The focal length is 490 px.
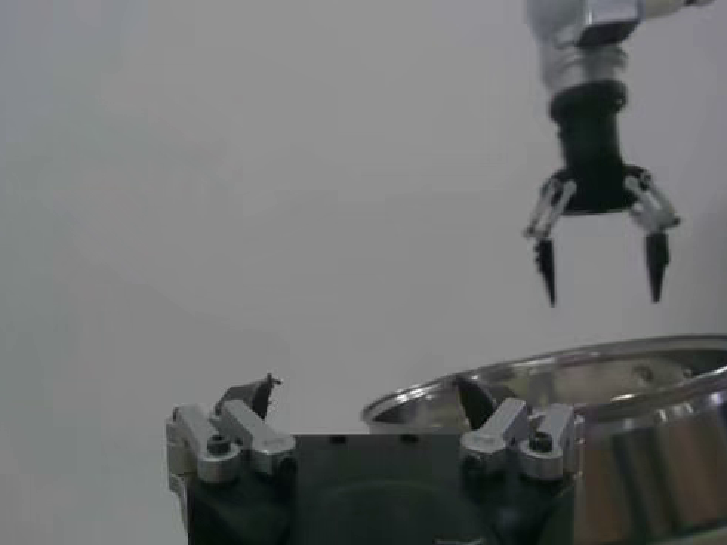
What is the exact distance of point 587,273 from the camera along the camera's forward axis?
2.731ft

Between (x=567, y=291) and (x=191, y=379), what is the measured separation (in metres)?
0.608

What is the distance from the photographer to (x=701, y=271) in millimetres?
888

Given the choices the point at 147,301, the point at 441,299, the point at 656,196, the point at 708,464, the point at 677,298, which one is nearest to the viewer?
the point at 708,464

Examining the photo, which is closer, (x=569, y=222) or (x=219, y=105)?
(x=219, y=105)

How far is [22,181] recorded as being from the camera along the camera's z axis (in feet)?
2.079

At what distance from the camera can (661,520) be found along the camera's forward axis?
247 millimetres

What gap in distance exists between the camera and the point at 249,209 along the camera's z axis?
70.7cm

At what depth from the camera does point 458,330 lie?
30.14 inches

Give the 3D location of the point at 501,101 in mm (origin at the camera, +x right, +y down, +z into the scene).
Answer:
(230, -286, 827)

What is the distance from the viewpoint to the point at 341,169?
0.748m

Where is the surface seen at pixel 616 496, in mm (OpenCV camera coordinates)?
(128, 114, 251)

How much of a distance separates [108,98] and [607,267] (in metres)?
0.830

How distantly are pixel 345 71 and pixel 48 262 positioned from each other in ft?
1.693

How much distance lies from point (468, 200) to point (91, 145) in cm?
56.9

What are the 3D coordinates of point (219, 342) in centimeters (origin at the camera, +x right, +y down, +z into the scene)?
(-20.3, 9.9, 67.7)

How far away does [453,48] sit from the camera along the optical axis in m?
0.816

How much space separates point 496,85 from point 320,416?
0.609 metres

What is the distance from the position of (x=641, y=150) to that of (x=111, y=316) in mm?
917

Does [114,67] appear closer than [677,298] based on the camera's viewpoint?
Yes

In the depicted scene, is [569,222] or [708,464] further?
[569,222]

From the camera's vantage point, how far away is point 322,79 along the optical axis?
75.5 centimetres

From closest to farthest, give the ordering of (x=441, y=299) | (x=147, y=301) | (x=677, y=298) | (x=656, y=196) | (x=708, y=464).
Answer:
(x=708, y=464) < (x=656, y=196) < (x=147, y=301) < (x=441, y=299) < (x=677, y=298)
